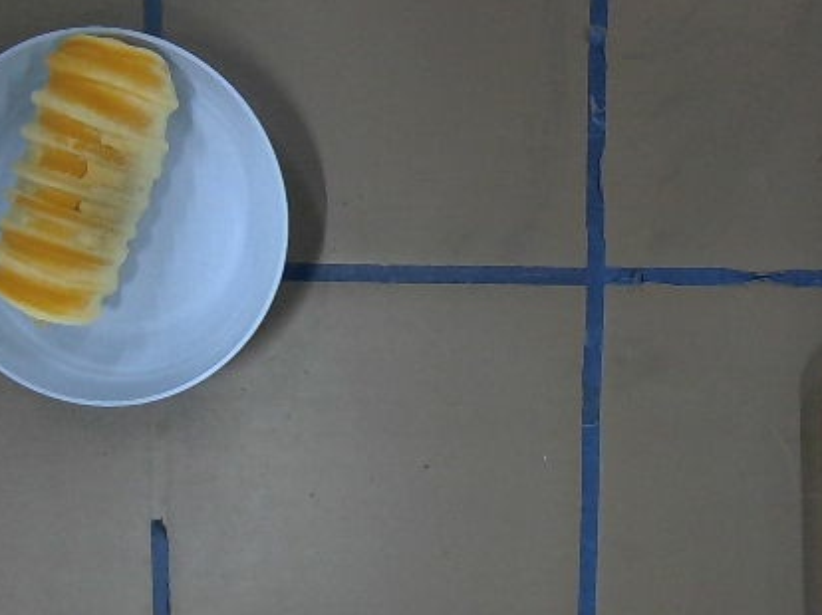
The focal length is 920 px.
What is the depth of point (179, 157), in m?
0.509
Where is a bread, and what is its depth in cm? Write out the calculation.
Pixel: (86, 171)
Edge pixels: (42, 318), (123, 42)
Size in the image = √((123 − 42)² + (318 − 42)²) = 288 px
Actual size ≈ 14.9 cm
Depth = focal length × actual size / size in the image = 920 × 14.9 / 288 = 47.6 cm
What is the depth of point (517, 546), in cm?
53.2
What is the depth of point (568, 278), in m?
0.517
